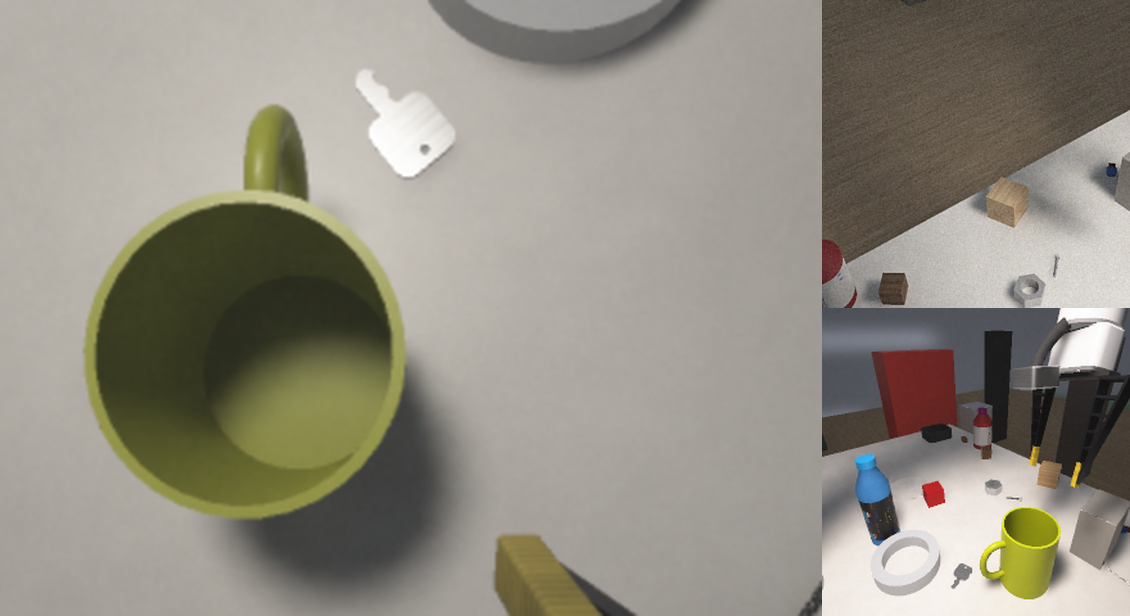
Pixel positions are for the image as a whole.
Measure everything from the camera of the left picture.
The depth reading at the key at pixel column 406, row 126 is 289 millimeters.
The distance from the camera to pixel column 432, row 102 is 290 millimeters.
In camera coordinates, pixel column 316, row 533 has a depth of 271 millimeters.
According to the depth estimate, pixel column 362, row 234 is 287 millimeters from the camera.
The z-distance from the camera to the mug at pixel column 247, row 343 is 276 millimeters.
